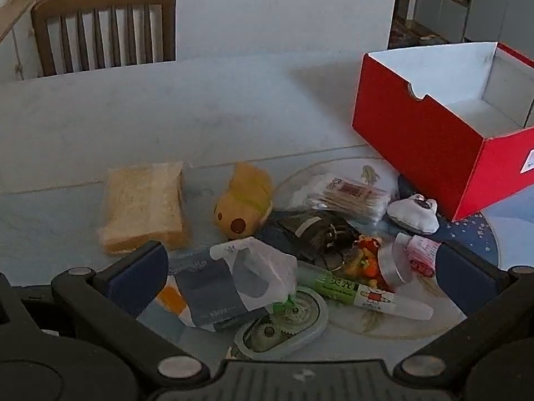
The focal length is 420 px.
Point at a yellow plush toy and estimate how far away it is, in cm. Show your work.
Position in the image: (243, 199)
Opposite edges: (222, 192), (267, 215)
Span in the image = √((267 - 222)² + (215 - 192)²) = 51 px
Real span ≈ 4.5 cm
Distance = focal length × real span / span in the image = 420 × 4.5 / 51 = 37.1 cm
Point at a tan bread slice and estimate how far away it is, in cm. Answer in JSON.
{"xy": [145, 205], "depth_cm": 37.0}
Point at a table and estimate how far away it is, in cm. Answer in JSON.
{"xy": [139, 107], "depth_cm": 55.4}
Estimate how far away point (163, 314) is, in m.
0.301
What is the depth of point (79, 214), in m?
0.380
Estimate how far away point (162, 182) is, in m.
0.396
